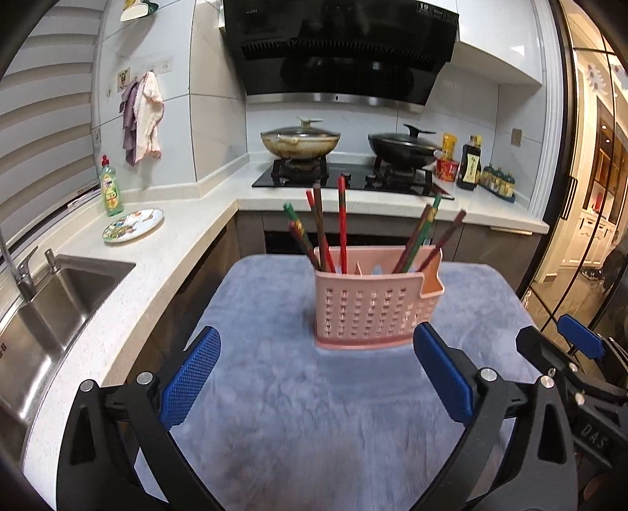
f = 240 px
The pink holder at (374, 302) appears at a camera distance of 304 mm.
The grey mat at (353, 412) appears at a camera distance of 264 mm.
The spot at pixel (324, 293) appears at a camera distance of 300 mm.
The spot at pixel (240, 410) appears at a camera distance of 263 mm.
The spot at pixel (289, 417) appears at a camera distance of 259 mm.
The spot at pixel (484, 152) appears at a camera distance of 1104 mm.
